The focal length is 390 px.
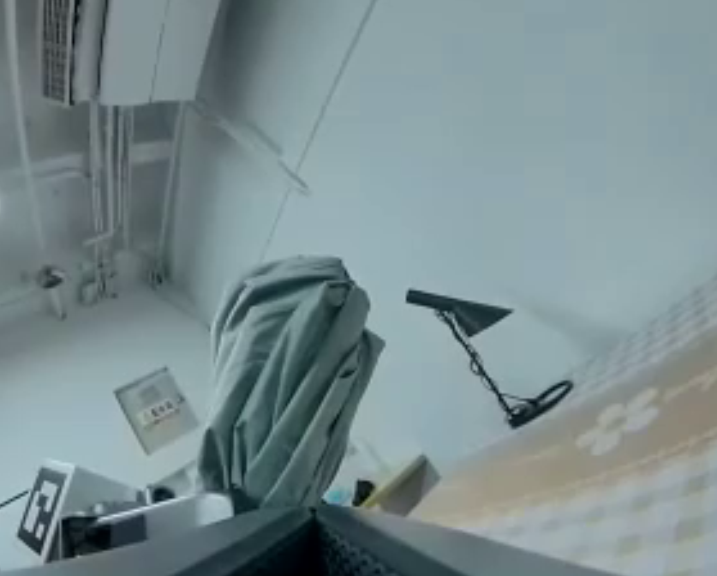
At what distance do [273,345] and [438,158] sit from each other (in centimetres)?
130.9

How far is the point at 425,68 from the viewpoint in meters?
1.259

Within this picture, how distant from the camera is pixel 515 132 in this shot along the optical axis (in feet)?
3.777

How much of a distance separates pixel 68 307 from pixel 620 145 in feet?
11.461

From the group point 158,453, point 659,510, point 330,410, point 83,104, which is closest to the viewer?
point 330,410

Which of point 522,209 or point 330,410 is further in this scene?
point 522,209

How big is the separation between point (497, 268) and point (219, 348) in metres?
1.276

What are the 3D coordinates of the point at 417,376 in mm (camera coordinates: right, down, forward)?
(275, 404, 1751)

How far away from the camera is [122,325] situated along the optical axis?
2763 millimetres

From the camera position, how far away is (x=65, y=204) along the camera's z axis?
6.924 feet

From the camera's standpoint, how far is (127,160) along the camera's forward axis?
2.151m

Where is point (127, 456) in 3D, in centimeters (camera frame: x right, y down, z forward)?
(-159.4, 116.2, 226.5)

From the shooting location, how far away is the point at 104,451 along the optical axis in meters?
2.206

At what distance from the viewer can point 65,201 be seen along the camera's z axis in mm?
2094

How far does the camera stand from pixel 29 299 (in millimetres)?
2323

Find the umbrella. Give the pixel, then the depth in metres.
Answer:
(281, 369), 0.179 metres

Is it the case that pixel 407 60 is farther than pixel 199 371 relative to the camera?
No

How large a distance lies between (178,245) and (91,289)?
2.577 feet
